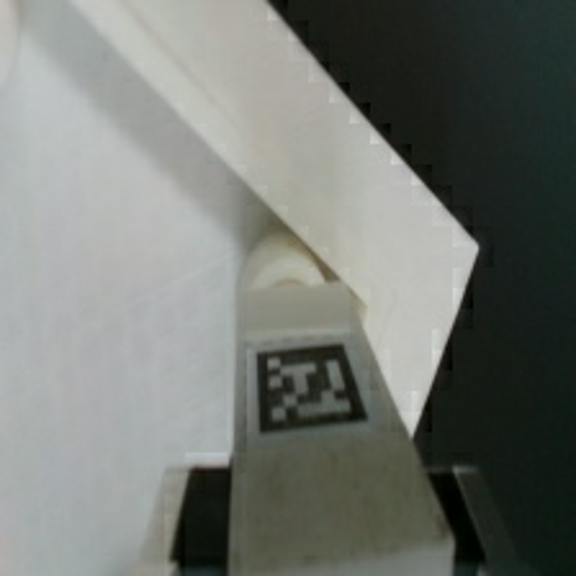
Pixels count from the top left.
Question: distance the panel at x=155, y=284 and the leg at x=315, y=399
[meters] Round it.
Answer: 0.09

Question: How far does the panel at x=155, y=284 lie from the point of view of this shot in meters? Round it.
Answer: 0.14

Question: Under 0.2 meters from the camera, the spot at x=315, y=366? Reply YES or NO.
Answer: YES.

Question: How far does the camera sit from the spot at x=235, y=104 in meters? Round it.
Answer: 0.11

